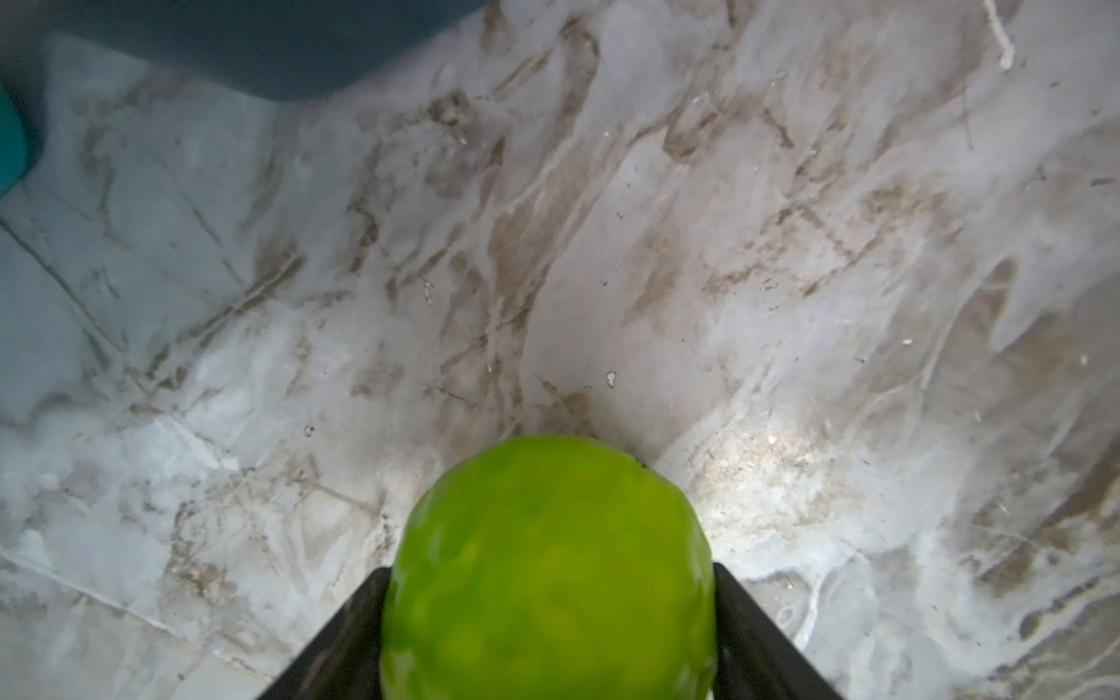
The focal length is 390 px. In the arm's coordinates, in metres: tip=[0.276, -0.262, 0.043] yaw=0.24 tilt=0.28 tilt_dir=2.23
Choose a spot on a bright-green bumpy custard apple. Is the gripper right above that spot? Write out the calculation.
Bright-green bumpy custard apple: at (554, 584)
Where the gripper would land: (565, 508)
Error right in the picture ~ 0.003 m
Error up in the picture ~ 0.023 m, after correcting for the viewing angle (in raw pixels, the point is below the landing spot)
Picture right, in the arm's axes = (cos(yaw), sin(yaw)) = (cos(0.24), sin(0.24)) = (0.971, 0.238)
Picture up, in the arm's axes = (-sin(yaw), cos(yaw)) = (-0.238, 0.971)
Move = error right * picture right + error up * picture up = 0.003 * (0.971, 0.238) + 0.023 * (-0.238, 0.971) = (-0.003, 0.023) m
New position = tip + move = (0.276, -0.262) + (-0.003, 0.023) = (0.273, -0.239) m
Distance to move = sqrt((-0.003)**2 + 0.023**2) = 0.023 m
Lined up (within 0.02 m)? 0.023 >= 0.02, so no
